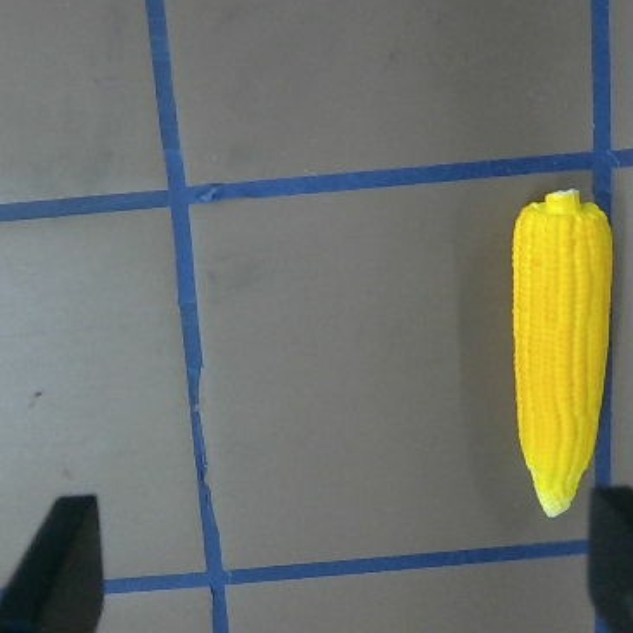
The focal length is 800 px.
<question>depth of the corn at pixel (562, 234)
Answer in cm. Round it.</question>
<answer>Looks like 41 centimeters.</answer>
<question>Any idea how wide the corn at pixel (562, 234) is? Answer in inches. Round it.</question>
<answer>It measures about 2 inches.</answer>
